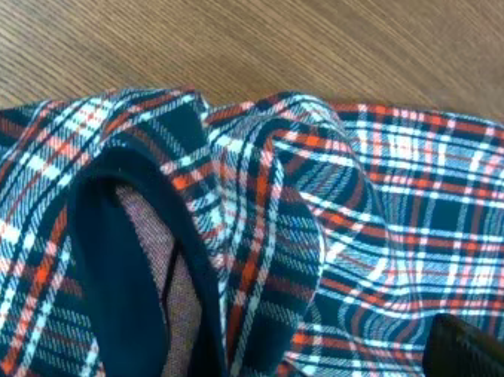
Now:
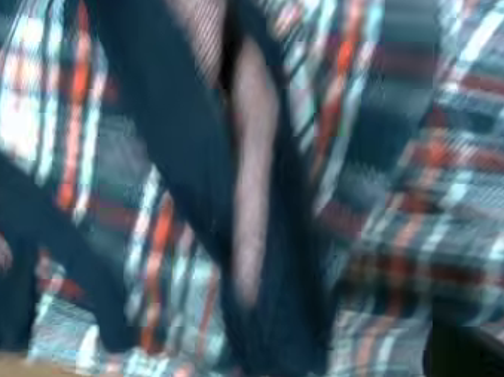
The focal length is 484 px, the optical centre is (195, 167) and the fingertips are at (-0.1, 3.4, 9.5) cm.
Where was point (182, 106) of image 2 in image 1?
[131, 315]
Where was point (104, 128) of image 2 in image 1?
[55, 316]
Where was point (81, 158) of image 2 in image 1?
[28, 337]
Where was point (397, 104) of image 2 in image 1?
[282, 315]
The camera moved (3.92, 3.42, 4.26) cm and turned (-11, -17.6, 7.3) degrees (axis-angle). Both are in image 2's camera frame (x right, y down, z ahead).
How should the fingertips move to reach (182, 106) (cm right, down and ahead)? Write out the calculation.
In image 1: (131, 315)
Lens distortion: small
Corrected for the turn = (131, 315) rotated by (11, 17.6, -7.3) degrees = (294, 216)
Disparity in x = 294 - 182 = 112 px
Pixels from centre = 294 - 195 = 99 px
Depth = (focal length * move right - pixels from centre * move ahead) / disparity = (484 * 3.92 - 99 * 4.26) / 112 = (1897.28 - 421.74) / 112 = 1475.54 / 112 = 13.2 cm
Right of the camera = (x - centre x) * depth / focal length = (182 - 195) * 13.2 / 484 = -0.4 cm
Down from the camera = (y - centre y) * depth / focal length = (106 - 167) * 13.2 / 484 = -1.7 cm
Offset = (right, down, depth) - fingertips = (-0.4, -1.7, 13.2) - (-0.1, 3.4, 9.5) = (-0.3, -5.1, 3.7) cm
If I closed now, would that point be between the fingertips? no
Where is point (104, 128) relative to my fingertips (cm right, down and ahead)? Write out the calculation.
In image 1: (55, 316)
Lens distortion: small
Corrected for the turn = (55, 316) rotated by (11, 17.6, -7.3) degrees = (223, 221)
Disparity in x = 223 - 104 = 119 px
Pixels from centre = 223 - 195 = 28 px
Depth = (focal length * move right - pixels from centre * move ahead) / disparity = (484 * 3.92 - 28 * 4.26) / 119 = (1897.28 - 119.28) / 119 = 1778 / 119 = 14.9 cm
Right of the camera = (x - centre x) * depth / focal length = (104 - 195) * 14.9 / 484 = -2.8 cm
Down from the camera = (y - centre y) * depth / focal length = (128 - 167) * 14.9 / 484 = -1.2 cm
Offset = (right, down, depth) - fingertips = (-2.8, -1.2, 14.9) - (-0.1, 3.4, 9.5) = (-2.7, -4.6, 5.4) cm
If I closed now, would that point be between the fingertips? no
